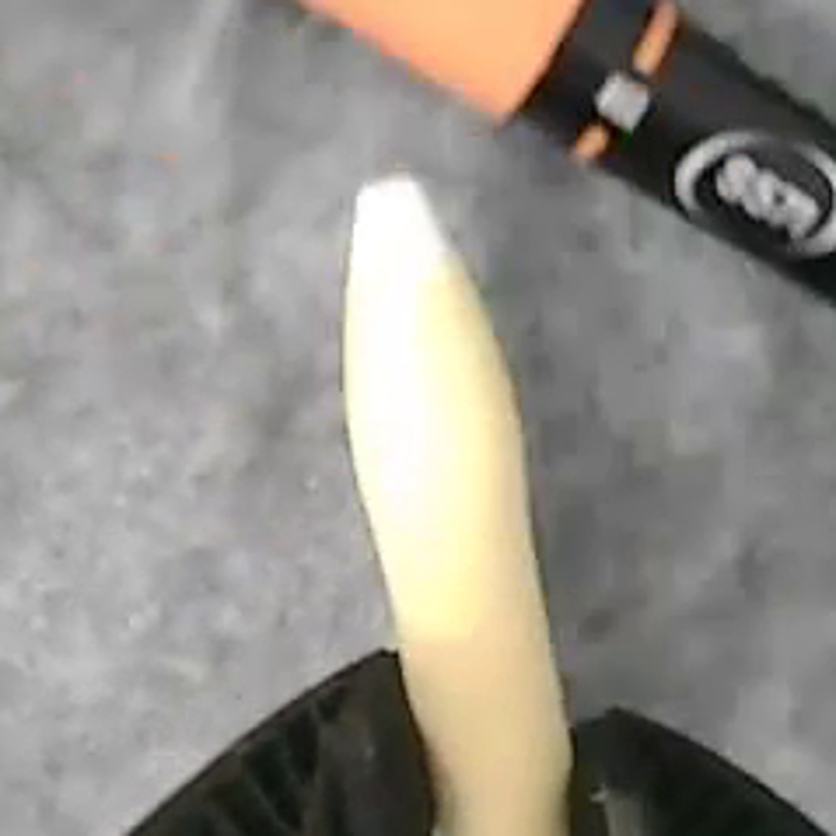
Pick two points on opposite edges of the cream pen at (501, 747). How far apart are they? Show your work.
Real size ≈ 1.1 cm
Endpoints: (427, 760), (569, 737)
Size in pixels = √((569 − 427)² + (760 − 737)²) = 144 px
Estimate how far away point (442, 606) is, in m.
0.111
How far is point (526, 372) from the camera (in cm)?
11.6
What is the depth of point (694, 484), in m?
0.119
